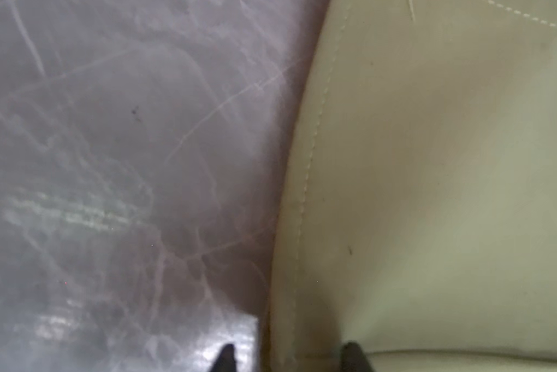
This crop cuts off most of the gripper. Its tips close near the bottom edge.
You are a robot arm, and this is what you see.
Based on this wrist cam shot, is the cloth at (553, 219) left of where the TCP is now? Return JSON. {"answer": false}
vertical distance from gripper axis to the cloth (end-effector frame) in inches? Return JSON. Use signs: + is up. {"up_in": 0.5}
